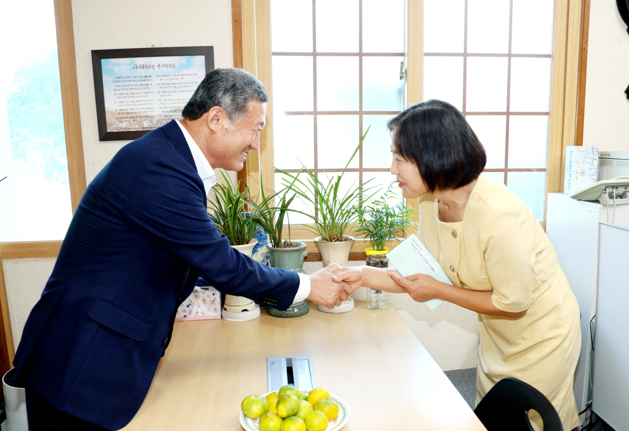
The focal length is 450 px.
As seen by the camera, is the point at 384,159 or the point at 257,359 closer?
the point at 257,359

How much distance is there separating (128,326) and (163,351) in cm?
19

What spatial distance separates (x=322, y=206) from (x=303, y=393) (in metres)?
1.10

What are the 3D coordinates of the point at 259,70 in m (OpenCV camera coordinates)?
(-0.30, -0.80, 2.48)

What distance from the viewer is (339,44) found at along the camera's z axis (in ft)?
8.51

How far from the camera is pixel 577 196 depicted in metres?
2.27

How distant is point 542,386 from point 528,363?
0.09 meters

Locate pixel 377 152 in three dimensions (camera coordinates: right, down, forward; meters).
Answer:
(0.37, -0.37, 2.69)

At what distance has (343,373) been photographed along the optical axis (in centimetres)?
144

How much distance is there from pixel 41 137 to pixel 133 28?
80 centimetres

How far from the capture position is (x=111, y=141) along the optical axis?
2393 mm

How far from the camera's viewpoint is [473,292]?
59.8 inches

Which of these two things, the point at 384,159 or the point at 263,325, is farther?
the point at 384,159

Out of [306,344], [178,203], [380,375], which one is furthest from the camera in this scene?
[306,344]

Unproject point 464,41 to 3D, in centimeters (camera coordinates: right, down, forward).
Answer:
(87, -101, 264)

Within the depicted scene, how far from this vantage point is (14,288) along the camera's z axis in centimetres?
245

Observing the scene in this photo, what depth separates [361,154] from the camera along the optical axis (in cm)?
268

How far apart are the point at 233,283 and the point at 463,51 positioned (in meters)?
2.08

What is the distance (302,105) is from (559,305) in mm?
1699

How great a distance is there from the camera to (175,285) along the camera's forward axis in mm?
1319

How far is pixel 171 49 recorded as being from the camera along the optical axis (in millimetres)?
2334

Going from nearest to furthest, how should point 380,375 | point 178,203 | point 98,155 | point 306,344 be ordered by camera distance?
point 178,203 → point 380,375 → point 306,344 → point 98,155

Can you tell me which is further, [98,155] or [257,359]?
[98,155]
